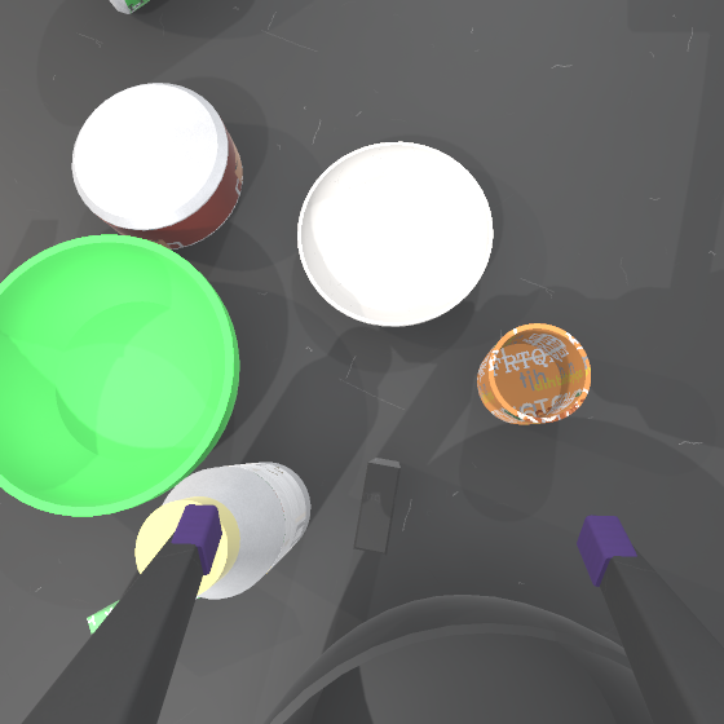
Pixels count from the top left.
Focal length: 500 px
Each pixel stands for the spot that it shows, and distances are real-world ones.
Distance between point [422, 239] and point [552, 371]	9.9 cm
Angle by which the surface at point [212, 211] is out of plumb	0 deg
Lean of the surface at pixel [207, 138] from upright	90 deg
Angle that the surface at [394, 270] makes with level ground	0 deg
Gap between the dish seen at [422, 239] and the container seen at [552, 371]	2.8 cm
